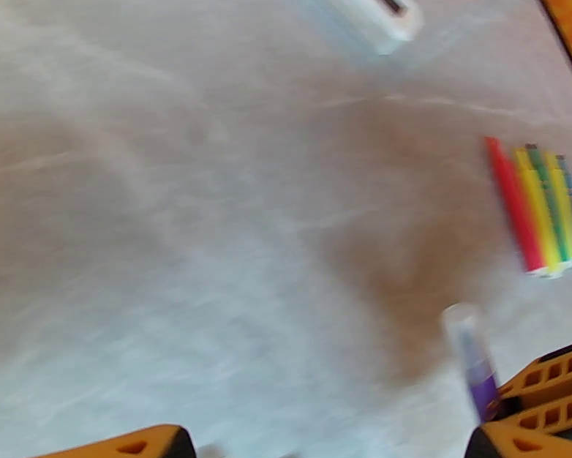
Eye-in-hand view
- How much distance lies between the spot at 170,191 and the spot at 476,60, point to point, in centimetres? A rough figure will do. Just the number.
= 34
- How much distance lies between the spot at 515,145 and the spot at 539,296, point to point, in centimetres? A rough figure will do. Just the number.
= 14
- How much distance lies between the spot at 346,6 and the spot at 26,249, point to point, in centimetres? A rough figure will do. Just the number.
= 26
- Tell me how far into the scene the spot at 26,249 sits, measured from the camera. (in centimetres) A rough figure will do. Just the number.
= 18
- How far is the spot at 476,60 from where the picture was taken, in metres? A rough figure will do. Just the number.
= 0.43
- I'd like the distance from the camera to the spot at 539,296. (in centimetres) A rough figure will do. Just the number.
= 37
